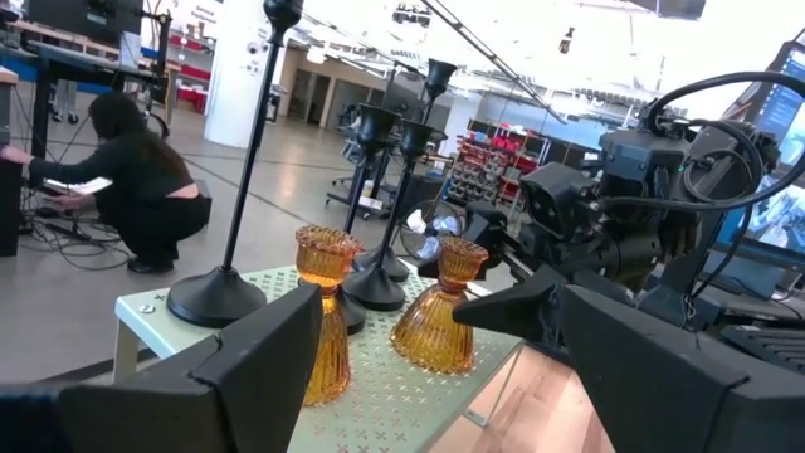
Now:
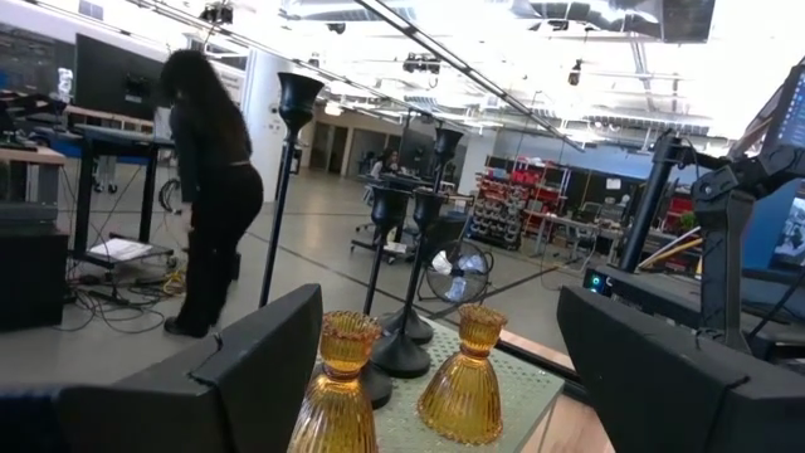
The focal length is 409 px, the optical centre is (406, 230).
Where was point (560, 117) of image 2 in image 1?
[546, 86]
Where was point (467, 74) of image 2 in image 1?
[457, 31]
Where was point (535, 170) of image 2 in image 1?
[516, 138]
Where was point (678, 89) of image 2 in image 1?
[664, 68]
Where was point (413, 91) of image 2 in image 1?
[400, 44]
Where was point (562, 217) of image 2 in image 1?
hidden
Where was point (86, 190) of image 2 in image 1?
[42, 117]
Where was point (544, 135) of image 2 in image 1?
[528, 103]
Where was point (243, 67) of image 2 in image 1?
[221, 1]
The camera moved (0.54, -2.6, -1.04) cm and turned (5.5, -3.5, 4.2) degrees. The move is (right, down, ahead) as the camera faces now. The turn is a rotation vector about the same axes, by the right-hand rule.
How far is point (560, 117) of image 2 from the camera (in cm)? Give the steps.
Match in image 1: (546, 86)
Lens distortion: small
With the camera's turn undone = (546, 86) rotated by (-5.5, 3.5, -4.2) degrees = (560, 116)
Disparity in y = 116 - 117 = -1 px, too small to triangulate
Depth by eye ≈ 513.8 cm
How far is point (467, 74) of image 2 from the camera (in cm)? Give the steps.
Match in image 1: (457, 31)
Lens distortion: small
With the camera's turn undone = (457, 31) rotated by (-5.5, 3.5, -4.2) degrees = (467, 72)
Disparity in y = 72 - 74 = -2 px, too small to triangulate
Depth by eye ≈ 522.2 cm
